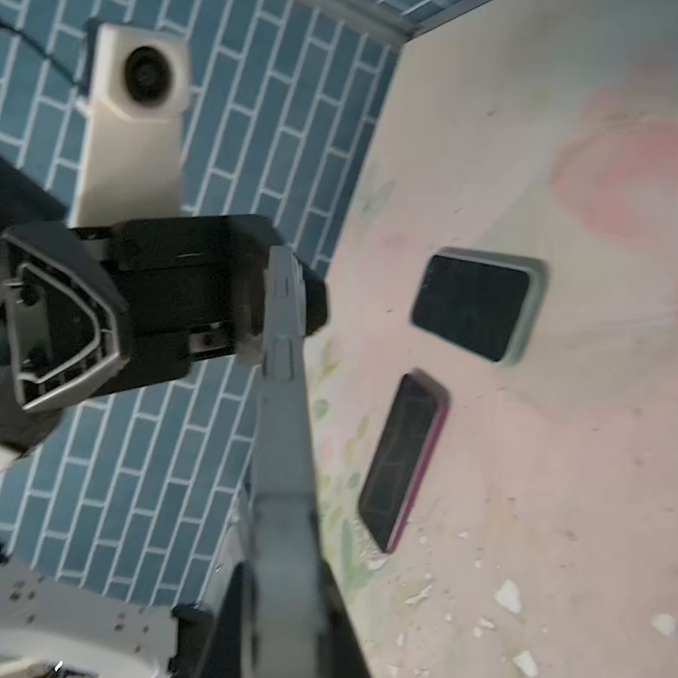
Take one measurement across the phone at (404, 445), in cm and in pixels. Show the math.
True span ~ 15.1 cm
Opposite edges: (372, 536), (429, 379)
Span in pixels = sqrt((429 - 372)**2 + (536 - 379)**2) = 167 px
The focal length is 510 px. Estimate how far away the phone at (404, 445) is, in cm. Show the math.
Depth = focal length * true span / span in pixels = 510 * 15.1 / 167 = 46.1 cm
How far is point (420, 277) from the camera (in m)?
0.532
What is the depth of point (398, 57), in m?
0.788
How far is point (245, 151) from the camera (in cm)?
76.9
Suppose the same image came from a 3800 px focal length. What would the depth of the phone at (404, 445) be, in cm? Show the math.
Depth = focal length * true span / span in pixels = 3800 * 15.1 / 167 = 343.6 cm
